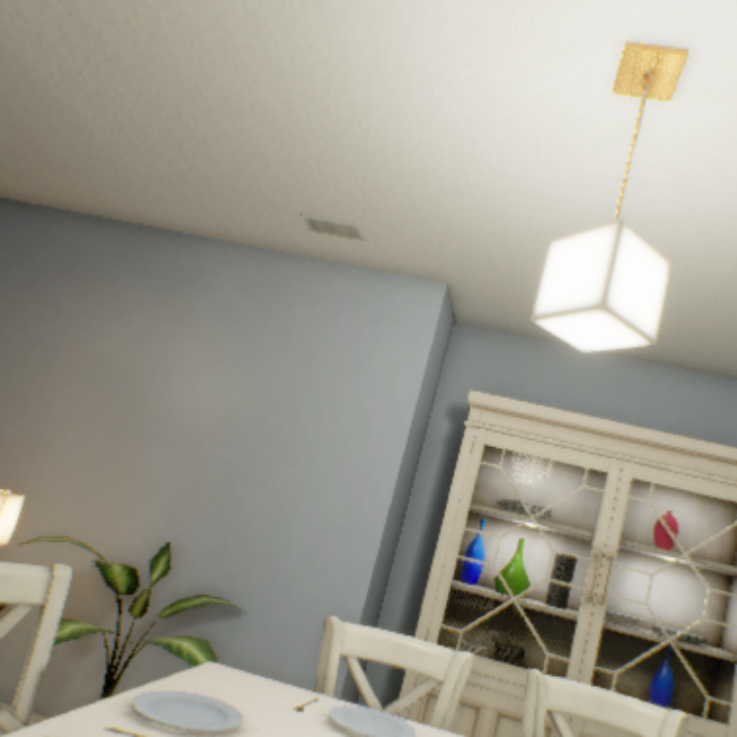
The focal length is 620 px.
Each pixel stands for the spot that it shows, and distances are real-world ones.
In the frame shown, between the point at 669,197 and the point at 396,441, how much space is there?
60.1 inches

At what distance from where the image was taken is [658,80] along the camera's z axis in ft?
5.09

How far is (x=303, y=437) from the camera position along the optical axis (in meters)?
3.00

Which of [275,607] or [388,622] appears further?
[388,622]

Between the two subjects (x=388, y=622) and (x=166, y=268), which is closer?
(x=388, y=622)

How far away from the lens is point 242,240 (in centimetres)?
333

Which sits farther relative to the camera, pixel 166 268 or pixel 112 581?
pixel 166 268

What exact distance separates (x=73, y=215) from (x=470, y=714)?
323 centimetres

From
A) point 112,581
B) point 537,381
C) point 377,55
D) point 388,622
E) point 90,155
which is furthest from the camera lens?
point 537,381

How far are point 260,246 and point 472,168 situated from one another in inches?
58.3

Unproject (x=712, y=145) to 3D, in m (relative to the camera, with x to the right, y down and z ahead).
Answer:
(0.95, -0.61, 1.71)

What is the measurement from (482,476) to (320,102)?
75.3 inches

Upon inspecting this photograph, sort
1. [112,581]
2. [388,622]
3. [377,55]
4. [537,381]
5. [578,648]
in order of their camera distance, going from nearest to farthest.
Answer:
[377,55], [578,648], [112,581], [388,622], [537,381]

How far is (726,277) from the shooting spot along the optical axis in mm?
2293

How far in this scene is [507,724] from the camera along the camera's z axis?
2.47 m

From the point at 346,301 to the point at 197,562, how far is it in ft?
4.71

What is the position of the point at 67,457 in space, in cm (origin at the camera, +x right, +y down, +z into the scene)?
(-147, 46, 322)

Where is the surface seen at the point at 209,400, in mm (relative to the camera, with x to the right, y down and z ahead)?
(-764, 175, 3156)

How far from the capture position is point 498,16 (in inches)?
61.7

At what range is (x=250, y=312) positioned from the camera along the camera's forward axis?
3.25m

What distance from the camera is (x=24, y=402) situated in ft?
11.0

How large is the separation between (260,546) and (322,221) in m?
1.49

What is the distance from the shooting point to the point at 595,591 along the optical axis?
2.54 metres
